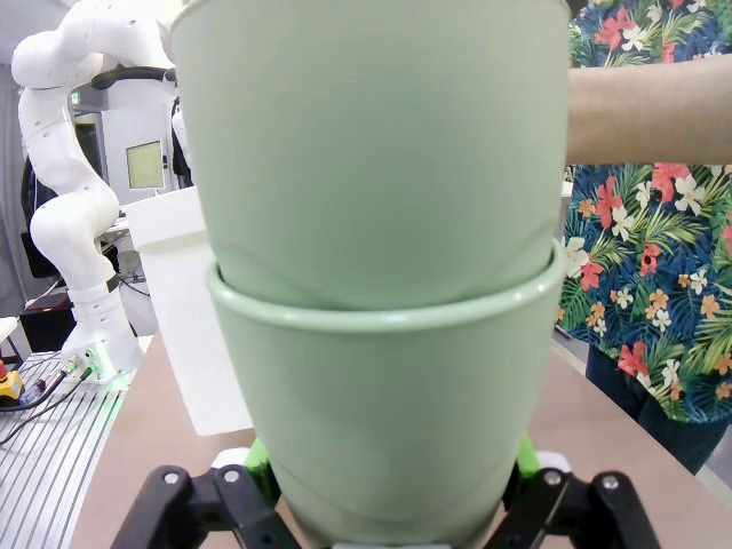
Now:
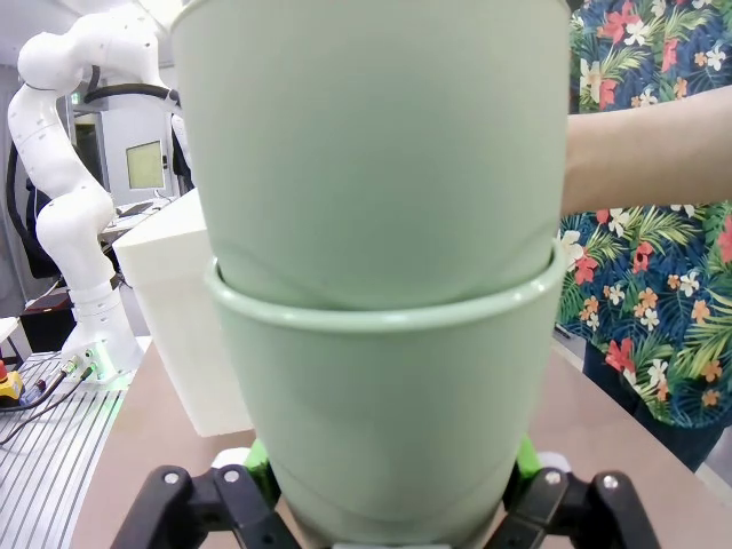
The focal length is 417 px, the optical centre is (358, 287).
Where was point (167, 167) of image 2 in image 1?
[167, 167]
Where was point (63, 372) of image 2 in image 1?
[63, 372]
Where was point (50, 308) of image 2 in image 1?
[50, 308]
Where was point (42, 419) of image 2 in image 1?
[42, 418]
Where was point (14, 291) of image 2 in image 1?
[14, 290]
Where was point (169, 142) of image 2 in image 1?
[169, 142]
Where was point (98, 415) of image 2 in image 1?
[98, 415]
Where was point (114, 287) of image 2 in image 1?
[113, 288]
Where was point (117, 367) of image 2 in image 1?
[117, 367]
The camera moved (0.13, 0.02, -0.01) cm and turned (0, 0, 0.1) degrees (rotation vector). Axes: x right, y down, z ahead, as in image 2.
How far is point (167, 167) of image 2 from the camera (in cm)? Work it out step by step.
In image 1: (167, 167)
Lens distortion: too large to triangulate
Depth by eye ≈ 245.5 cm
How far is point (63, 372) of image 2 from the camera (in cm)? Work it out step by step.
In image 1: (63, 372)
Lens distortion: too large to triangulate
Depth by eye ≈ 74.7 cm
